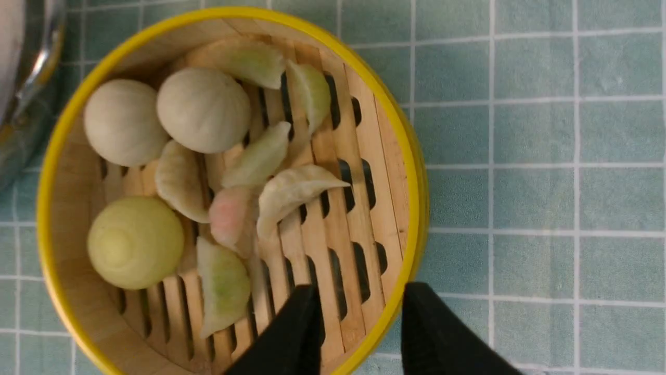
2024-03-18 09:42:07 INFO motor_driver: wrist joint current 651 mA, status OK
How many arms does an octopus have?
Eight

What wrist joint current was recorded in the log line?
651 mA

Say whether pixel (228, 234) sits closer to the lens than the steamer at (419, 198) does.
No

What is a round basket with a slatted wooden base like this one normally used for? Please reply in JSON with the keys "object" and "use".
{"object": "steamer basket", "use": "steaming food such as buns and dumplings"}

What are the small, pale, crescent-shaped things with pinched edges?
Dumplings, possibly toy ones

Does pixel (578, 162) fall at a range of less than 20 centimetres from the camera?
No

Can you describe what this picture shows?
A round, yellow-rimmed basket with a slatted base holds several dumplings and round buns on a green checked surface, with dark gripper tips at the bottom edge and part of a shiny metal object at the left.

